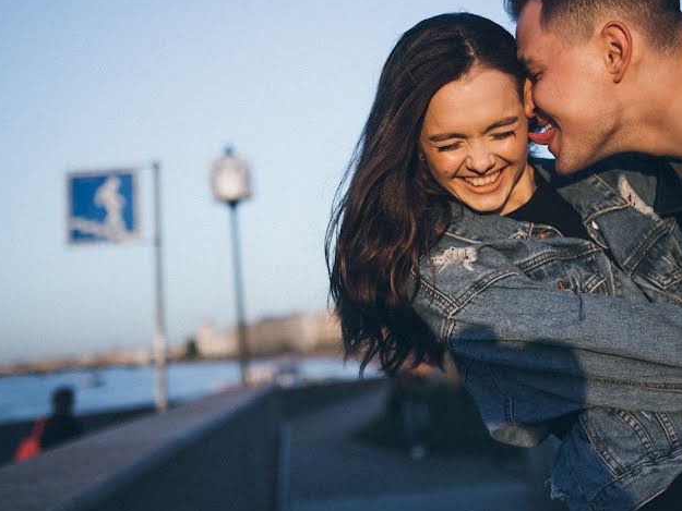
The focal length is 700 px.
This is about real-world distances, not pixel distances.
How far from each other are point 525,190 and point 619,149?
391 millimetres

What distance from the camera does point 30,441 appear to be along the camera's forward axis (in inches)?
271

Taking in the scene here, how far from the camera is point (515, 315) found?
5.45ft

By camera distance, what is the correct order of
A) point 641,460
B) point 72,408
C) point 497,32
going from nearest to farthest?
point 641,460, point 497,32, point 72,408

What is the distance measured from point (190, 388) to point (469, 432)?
61.4m

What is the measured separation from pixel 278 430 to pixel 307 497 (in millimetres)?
965

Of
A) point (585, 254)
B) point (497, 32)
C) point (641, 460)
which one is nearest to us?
point (641, 460)

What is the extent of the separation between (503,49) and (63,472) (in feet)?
6.25

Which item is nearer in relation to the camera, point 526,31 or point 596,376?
point 596,376

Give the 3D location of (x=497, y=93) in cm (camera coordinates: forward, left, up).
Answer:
(225, -51, 53)

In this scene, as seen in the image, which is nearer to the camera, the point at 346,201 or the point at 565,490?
the point at 565,490

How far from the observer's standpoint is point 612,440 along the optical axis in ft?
5.30

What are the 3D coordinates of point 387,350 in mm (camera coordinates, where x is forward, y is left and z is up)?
(2385, -161, -322)

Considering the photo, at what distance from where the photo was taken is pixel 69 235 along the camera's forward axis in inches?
395

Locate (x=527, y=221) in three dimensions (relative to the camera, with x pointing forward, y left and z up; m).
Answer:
(2.20, -0.60, 0.11)

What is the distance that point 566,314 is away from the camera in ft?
5.26

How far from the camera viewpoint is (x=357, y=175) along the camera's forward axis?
2.27m

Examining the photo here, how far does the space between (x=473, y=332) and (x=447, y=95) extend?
879 mm

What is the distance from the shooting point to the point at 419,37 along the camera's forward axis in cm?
233

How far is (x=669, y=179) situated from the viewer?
2065 millimetres

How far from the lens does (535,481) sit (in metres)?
6.85

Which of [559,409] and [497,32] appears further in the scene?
[497,32]

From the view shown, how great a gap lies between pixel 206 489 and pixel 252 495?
203 cm
